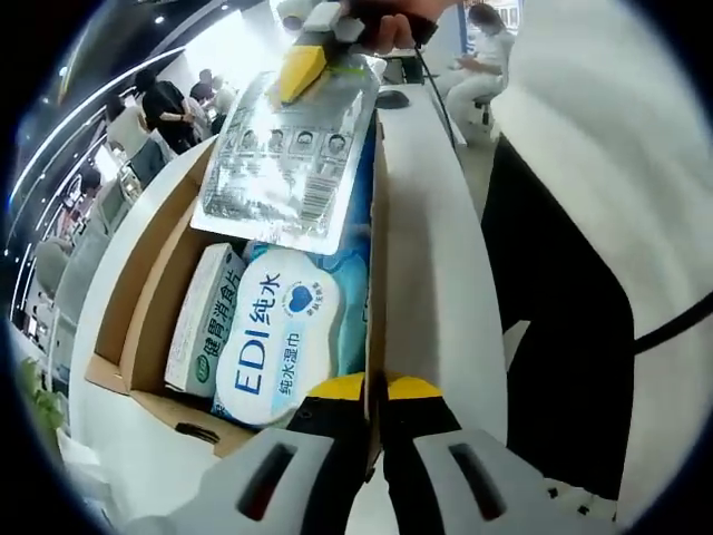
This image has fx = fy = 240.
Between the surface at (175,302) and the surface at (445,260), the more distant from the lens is the surface at (445,260).
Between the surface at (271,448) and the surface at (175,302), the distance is 0.14 m.
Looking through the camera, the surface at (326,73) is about 0.12 m away.
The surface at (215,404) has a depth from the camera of 0.11 m.
